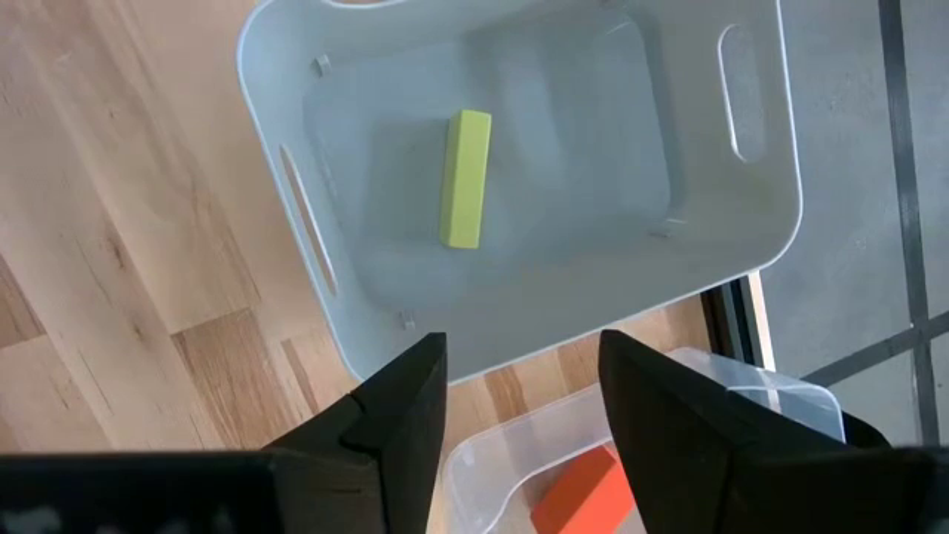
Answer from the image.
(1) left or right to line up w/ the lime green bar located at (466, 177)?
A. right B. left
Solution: B. left
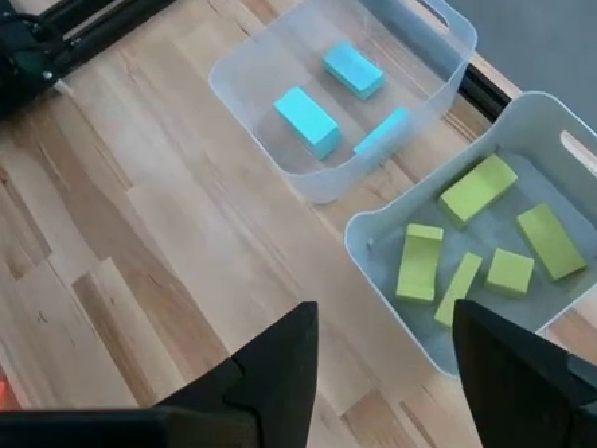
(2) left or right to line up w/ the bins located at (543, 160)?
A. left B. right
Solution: B. right
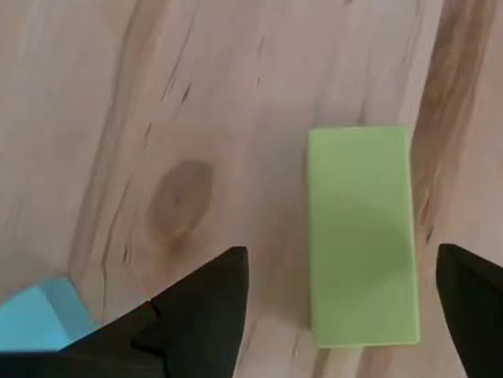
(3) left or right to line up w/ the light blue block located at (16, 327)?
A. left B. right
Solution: A. left
